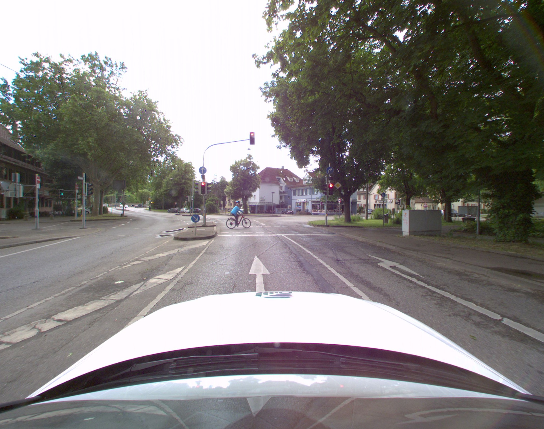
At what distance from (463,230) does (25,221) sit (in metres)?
40.0

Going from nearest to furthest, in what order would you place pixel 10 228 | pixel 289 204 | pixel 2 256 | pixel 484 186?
pixel 2 256
pixel 484 186
pixel 10 228
pixel 289 204

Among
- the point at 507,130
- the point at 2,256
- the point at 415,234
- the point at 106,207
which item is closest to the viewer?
the point at 507,130

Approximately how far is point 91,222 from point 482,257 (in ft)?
100

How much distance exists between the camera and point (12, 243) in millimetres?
8983

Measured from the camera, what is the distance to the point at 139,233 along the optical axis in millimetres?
13478

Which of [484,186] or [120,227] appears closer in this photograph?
[484,186]

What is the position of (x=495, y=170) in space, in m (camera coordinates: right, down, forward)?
(7.41, -1.44, 7.42)

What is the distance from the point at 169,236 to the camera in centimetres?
1201

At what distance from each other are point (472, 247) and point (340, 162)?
15639 mm

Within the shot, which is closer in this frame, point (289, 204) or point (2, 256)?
point (2, 256)

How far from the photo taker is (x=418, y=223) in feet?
37.2

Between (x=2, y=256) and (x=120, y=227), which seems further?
(x=120, y=227)

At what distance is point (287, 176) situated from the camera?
231 ft

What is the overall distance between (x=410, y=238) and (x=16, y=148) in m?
46.3

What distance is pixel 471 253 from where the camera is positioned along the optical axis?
266 inches

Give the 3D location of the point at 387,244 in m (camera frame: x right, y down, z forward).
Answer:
(4.36, 1.11, 8.53)

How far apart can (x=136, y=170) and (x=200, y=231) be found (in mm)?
31061

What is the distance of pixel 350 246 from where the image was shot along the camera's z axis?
8.69 metres

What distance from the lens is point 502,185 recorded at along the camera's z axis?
849cm

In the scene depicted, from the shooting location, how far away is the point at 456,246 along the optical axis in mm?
7958

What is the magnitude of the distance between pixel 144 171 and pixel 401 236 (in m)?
38.1

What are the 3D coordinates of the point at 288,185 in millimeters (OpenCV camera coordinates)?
(4809, -8819, 67627)
